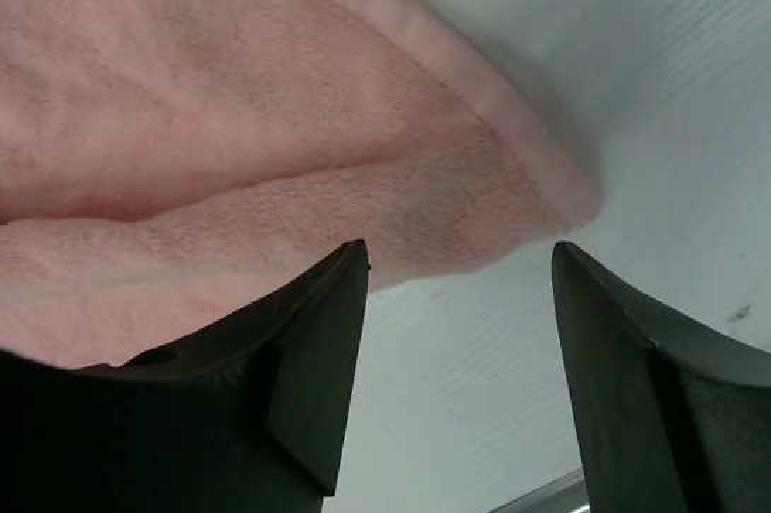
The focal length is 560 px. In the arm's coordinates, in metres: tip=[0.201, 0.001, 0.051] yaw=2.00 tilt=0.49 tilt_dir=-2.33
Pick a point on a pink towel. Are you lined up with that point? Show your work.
Pink towel: at (231, 102)
Where the gripper would land: (481, 198)
Error right in the image ≈ -0.086 m
Error up in the image ≈ 0.027 m
Image right, in the arm's axes = (cos(yaw), sin(yaw)) = (cos(2.00), sin(2.00)) = (-0.416, 0.909)
Image up, in the arm's axes = (-sin(yaw), cos(yaw)) = (-0.909, -0.416)
Move = error right × image right + error up × image up = -0.086 × (-0.416, 0.909) + 0.027 × (-0.909, -0.416) = (0.011, -0.089) m
New position = tip + move = (0.201, 0.001) + (0.011, -0.089) = (0.212, -0.088) m
Length of the move = √(0.011² + (-0.089)²) = 0.090 m
Lined up (within 0.02 m)? 0.090 ≥ 0.02, so no
